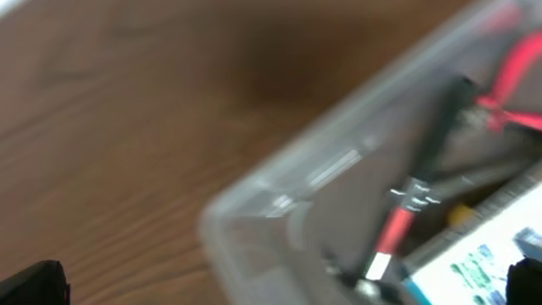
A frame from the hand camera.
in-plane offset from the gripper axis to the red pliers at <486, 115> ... right: 14.2 cm, then down: 5.3 cm
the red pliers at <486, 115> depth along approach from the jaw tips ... 22.2 cm
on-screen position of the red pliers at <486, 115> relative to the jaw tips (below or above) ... above
